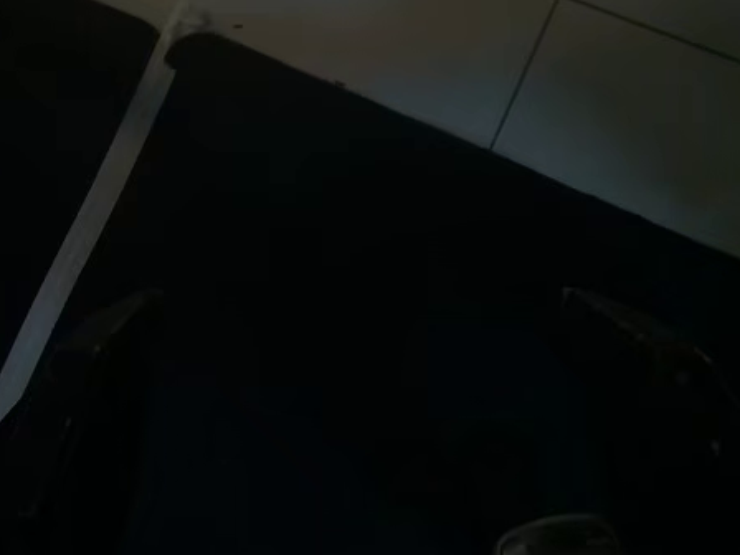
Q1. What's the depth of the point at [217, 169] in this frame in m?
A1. 0.343 metres

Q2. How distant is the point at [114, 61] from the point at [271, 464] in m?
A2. 0.231 metres

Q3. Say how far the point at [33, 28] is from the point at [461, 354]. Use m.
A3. 0.293 metres

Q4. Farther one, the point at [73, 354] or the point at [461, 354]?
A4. The point at [461, 354]

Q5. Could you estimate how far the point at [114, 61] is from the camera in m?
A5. 0.348 metres

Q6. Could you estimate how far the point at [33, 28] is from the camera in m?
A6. 0.349 metres

